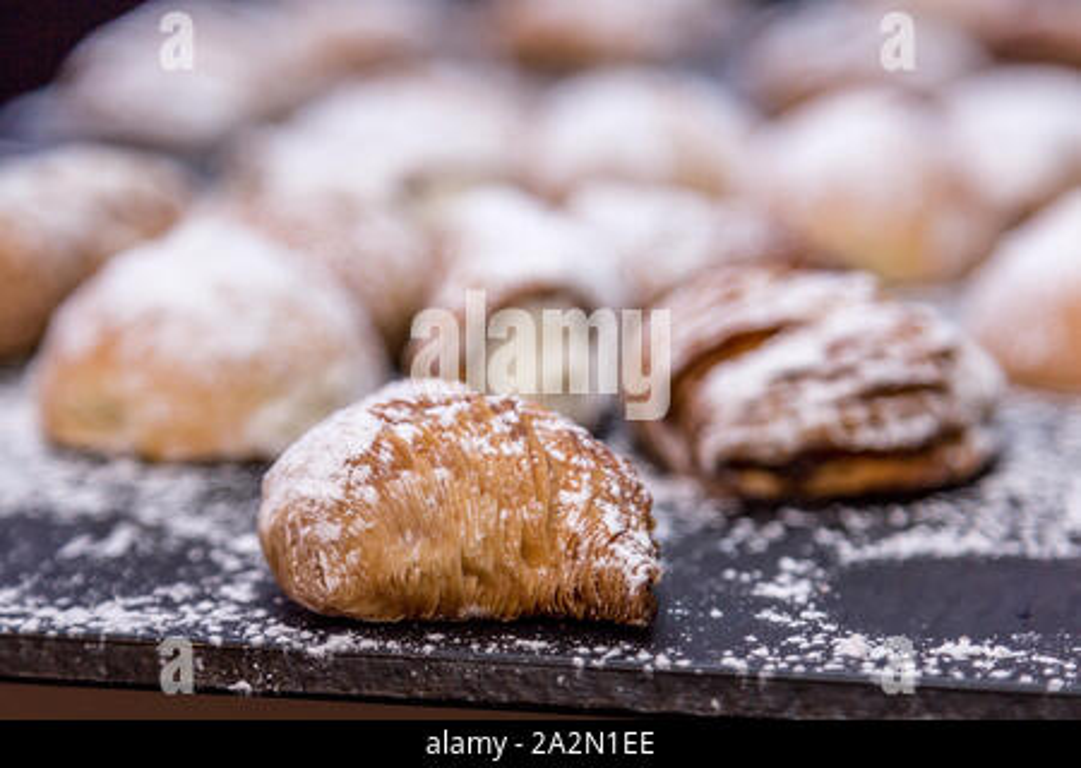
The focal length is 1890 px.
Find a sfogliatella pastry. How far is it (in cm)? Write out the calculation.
Location: (457, 512)
Edge pixels: (265, 493), (649, 531)
Size in the image = √((649 − 265)² + (531 − 493)²) = 386 px
Physical size ≈ 8.5 cm
Depth = focal length × physical size / size in the image = 1890 × 8.5 / 386 = 41.6 cm
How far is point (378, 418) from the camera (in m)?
0.423
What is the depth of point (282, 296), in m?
0.547
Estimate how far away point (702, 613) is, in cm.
42.6
